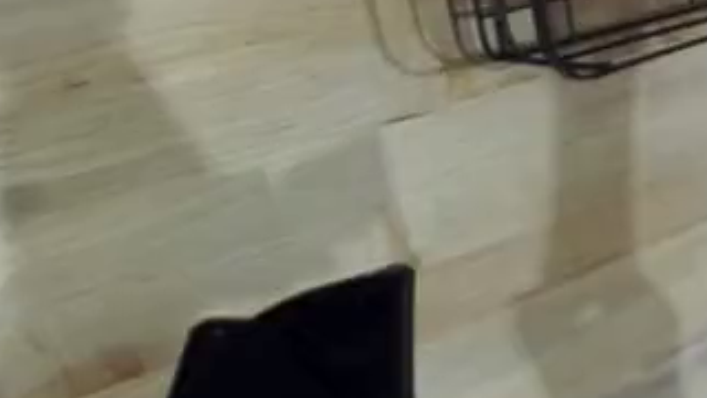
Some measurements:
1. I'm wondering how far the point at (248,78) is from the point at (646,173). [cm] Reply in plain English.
The distance is about 29.2 cm.
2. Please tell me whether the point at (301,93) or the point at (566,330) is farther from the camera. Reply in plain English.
The point at (566,330) lies farther out.
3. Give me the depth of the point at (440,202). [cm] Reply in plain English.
Roughly 48.2 cm.
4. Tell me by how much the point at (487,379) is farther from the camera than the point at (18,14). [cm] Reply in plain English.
About 12.6 cm.
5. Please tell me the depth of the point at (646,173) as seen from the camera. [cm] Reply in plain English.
Estimated at 55.3 cm.
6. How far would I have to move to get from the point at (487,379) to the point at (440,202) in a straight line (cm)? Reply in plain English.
~12.1 cm
